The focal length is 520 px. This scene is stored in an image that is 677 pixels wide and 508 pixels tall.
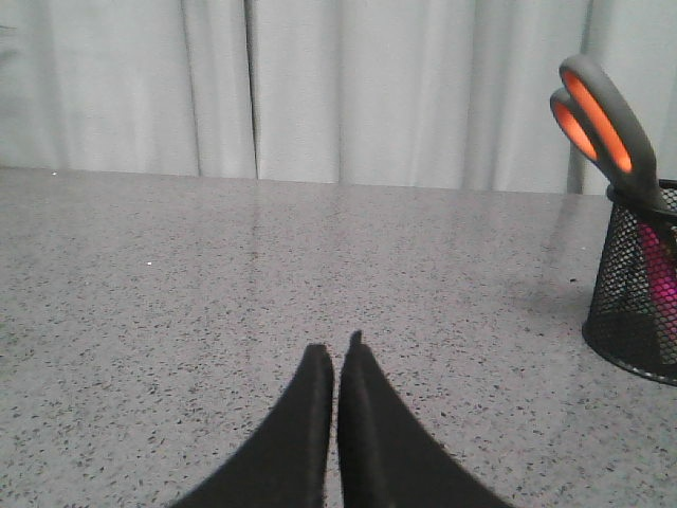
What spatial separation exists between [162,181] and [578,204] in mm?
492

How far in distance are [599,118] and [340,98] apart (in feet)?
1.36

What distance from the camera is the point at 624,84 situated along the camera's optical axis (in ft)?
2.05

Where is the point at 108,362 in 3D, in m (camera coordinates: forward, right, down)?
(0.283, -0.124, 0.070)

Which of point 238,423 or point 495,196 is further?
point 495,196

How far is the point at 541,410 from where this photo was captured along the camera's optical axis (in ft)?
0.86

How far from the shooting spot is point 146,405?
0.25m

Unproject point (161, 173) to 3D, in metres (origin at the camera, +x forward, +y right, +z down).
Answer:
(0.655, -0.223, -0.075)

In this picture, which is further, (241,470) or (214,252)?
(214,252)

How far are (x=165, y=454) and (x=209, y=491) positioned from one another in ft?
0.60

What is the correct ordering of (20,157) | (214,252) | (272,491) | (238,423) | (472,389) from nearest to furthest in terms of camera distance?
1. (272,491)
2. (238,423)
3. (472,389)
4. (214,252)
5. (20,157)

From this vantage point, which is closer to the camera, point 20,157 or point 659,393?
point 659,393

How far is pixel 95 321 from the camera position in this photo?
32.2cm

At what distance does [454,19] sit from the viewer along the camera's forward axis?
1.920 feet

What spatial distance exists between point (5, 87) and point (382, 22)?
45.0cm

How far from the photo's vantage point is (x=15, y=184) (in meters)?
0.58

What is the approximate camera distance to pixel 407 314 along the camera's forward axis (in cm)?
34.7

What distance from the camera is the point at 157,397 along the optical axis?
258 millimetres

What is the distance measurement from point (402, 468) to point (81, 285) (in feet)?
1.15

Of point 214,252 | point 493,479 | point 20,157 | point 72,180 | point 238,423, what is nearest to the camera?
point 493,479

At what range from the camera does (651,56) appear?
60.9cm

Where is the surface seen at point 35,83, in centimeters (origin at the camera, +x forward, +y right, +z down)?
(62.3, -36.0, -17.7)

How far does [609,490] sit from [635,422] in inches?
2.14
